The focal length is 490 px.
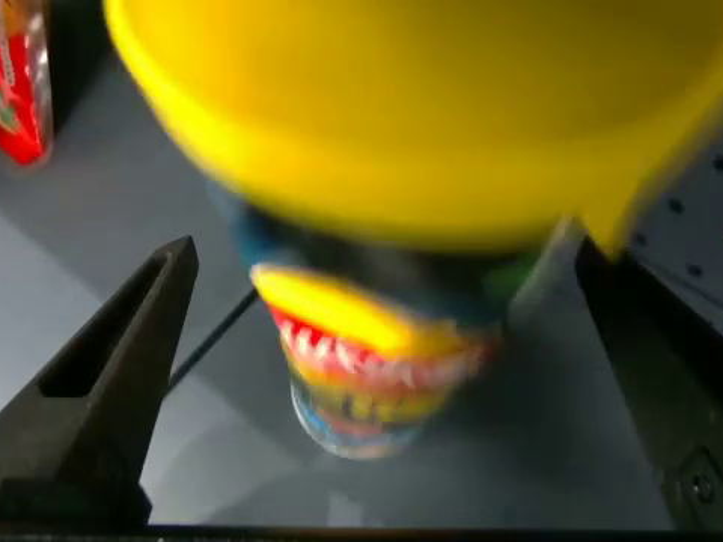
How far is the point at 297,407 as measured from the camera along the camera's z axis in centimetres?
23.0

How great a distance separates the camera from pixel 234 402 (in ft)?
0.760

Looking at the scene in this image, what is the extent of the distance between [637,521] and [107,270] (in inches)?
11.23

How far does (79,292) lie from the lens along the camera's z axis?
255 mm

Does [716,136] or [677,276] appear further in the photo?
[677,276]

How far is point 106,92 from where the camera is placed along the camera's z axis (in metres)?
0.318

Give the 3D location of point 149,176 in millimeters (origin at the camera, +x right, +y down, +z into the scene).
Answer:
(-128, -57, 292)

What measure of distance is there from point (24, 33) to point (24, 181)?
8.3 centimetres

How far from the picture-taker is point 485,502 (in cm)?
21.5

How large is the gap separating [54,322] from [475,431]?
21.7 cm

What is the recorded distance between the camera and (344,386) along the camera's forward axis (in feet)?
0.377

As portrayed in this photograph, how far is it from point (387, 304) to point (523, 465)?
18.2 cm

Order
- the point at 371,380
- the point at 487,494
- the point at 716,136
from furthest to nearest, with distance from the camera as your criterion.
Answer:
the point at 487,494 → the point at 716,136 → the point at 371,380

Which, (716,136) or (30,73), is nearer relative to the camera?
(716,136)

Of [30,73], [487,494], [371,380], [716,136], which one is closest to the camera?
[371,380]

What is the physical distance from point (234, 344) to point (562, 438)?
0.164 m

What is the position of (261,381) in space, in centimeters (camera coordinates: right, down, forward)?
(-4.9, 5.4, 23.7)

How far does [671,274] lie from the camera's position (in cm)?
21.9

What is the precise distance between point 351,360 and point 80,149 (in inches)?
10.99

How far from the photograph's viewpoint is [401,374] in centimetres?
10.1

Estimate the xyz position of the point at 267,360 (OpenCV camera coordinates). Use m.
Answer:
(-0.047, 0.045, 0.243)

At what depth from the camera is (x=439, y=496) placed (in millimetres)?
214
